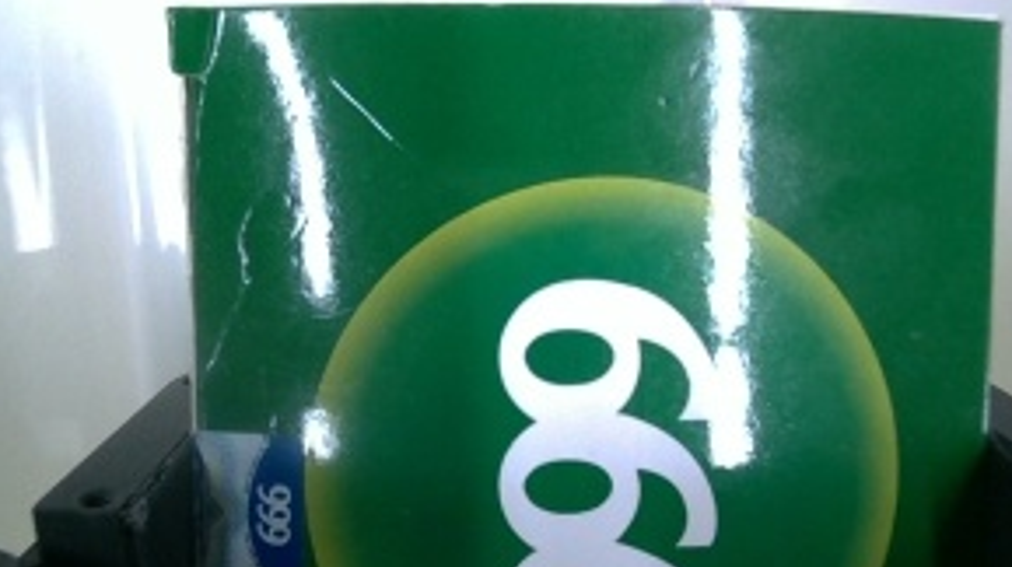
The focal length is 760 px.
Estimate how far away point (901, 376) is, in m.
0.074
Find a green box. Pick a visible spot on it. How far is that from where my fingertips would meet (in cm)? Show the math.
Where the fingertips would meet: pixel (566, 400), depth ~ 11.2 cm
Green box: pixel (593, 232), depth ~ 7.2 cm
Ahead = object depth - fingertip depth = 7.2 - 11.2 = -4.0 cm
Right of the fingertips ~ -0.1 cm
Down from the fingertips ~ -1.8 cm
Total distance = sqrt(ahead**2 + right**2 + down**2) = sqrt((-4.0)**2 + (-0.1)**2 + (-1.8)**2) = 4.4 cm
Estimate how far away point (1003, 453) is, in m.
0.074
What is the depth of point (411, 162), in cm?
7.1
